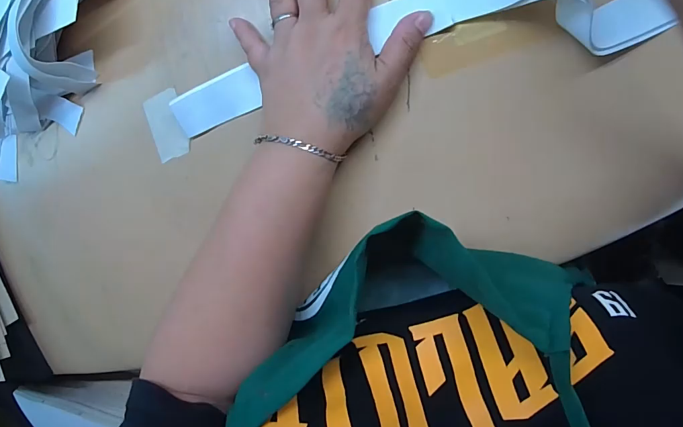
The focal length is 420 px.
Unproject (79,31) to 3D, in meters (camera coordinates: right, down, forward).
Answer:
(-0.246, -0.155, 0.297)

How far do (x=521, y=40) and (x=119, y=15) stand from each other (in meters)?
0.32

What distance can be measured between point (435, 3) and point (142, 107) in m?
0.24

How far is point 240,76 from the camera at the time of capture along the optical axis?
0.28 metres

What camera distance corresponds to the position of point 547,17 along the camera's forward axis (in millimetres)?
222

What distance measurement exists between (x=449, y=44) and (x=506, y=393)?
8.21 inches

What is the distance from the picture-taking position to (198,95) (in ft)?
0.93

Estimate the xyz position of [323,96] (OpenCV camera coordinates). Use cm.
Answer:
(-1.1, -6.7, 23.0)

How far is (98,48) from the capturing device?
11.69 inches

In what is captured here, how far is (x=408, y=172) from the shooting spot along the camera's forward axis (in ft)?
0.89

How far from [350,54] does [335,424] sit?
0.20 meters

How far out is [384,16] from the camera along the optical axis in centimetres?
24.6

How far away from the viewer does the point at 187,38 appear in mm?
280

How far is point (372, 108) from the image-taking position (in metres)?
0.24

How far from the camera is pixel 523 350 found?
18.6cm

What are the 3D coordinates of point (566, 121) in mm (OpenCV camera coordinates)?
(150, -58, 242)

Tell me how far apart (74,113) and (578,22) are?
409 mm
